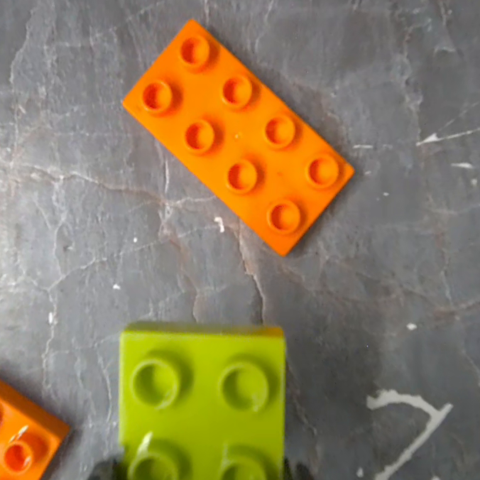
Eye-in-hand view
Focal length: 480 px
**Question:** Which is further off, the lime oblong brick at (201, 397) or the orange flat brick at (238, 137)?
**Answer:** the orange flat brick

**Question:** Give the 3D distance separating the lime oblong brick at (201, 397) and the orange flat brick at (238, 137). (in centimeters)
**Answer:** 7.2 cm

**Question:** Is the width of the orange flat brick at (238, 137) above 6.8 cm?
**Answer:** no

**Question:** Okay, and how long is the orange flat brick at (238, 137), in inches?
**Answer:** 2.5 in

